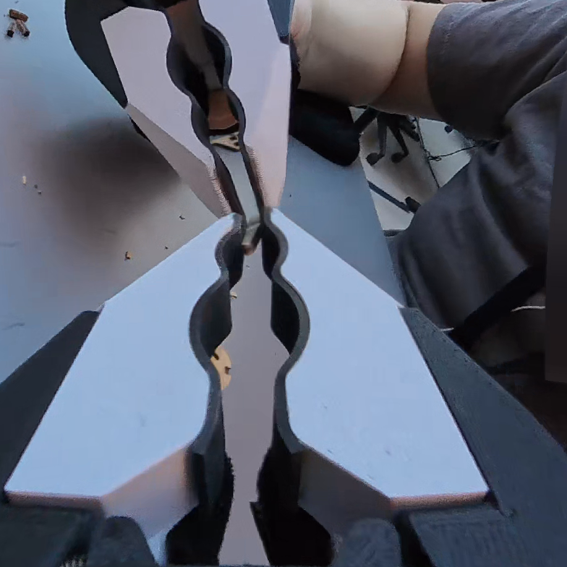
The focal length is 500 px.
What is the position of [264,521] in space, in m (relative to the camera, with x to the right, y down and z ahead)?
(-0.007, 0.092, 0.198)

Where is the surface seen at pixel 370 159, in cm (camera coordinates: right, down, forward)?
(48.6, -69.7, 278.8)

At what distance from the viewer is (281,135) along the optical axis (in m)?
0.17

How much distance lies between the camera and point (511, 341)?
0.33 m

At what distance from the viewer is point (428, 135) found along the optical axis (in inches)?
148.87

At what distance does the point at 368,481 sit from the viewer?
0.07 metres

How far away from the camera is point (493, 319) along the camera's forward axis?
336mm

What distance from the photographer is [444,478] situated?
0.07 m

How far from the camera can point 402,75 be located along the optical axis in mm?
448

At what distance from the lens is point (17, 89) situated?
22.3cm

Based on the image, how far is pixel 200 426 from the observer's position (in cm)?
7.4
